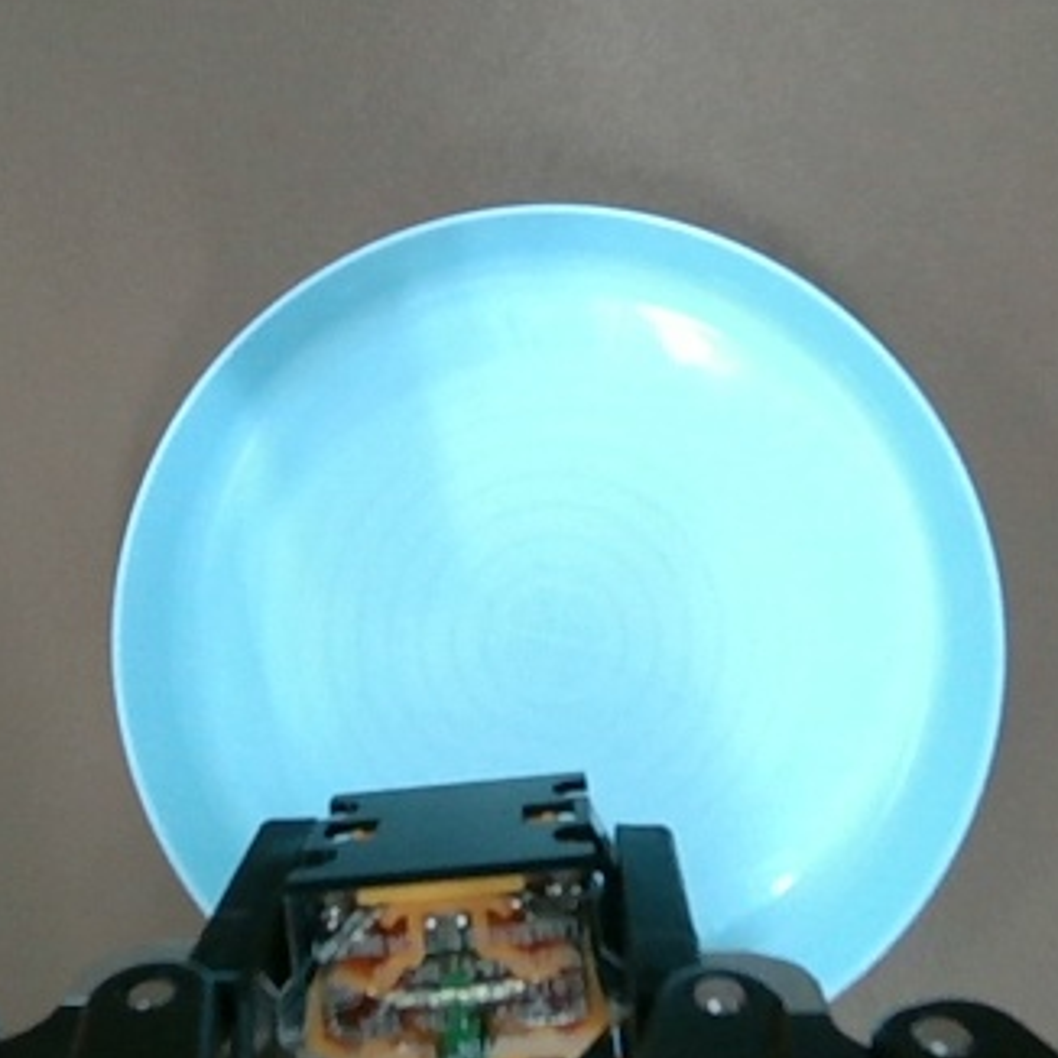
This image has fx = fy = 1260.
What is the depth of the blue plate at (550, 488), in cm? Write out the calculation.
Real span ≈ 18.4 cm
Opposite edges: (130, 518), (1001, 639)
Span in the image = √((1001 - 130)² + (639 - 518)²) = 879 px
Depth = focal length × real span / span in the image = 1260 × 18.4 / 879 = 26.4 cm
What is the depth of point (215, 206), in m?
0.279
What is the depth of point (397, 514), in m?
0.278
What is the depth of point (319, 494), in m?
0.278
